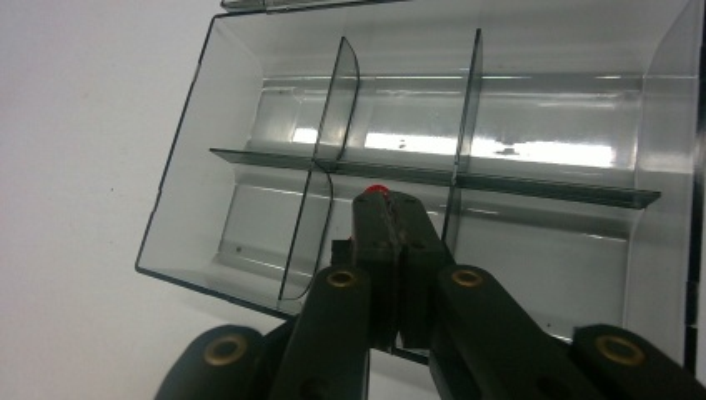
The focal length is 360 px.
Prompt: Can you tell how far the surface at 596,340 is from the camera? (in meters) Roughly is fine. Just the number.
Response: 0.06

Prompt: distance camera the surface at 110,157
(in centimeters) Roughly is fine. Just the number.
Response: 25

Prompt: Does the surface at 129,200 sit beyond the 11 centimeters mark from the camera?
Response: yep

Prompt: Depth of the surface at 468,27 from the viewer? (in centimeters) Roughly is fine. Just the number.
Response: 15

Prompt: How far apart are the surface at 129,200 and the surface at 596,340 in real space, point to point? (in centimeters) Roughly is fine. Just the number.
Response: 25

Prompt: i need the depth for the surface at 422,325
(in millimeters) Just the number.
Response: 79

